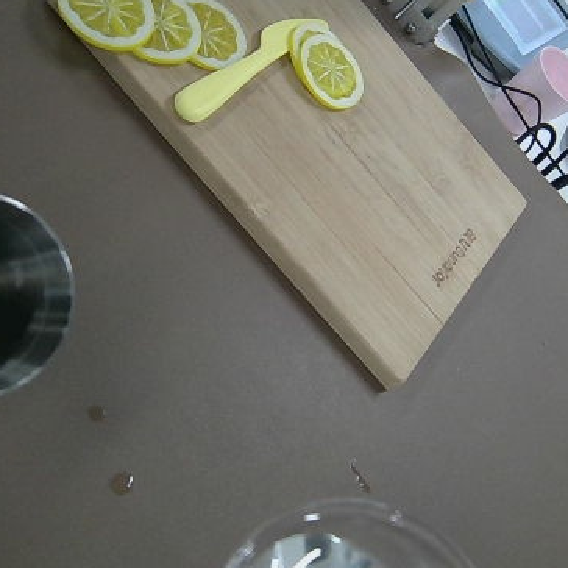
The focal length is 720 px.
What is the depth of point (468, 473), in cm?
48.4
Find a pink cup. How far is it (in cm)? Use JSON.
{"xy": [551, 75], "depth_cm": 78.7}
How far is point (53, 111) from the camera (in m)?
0.42
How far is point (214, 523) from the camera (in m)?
0.38
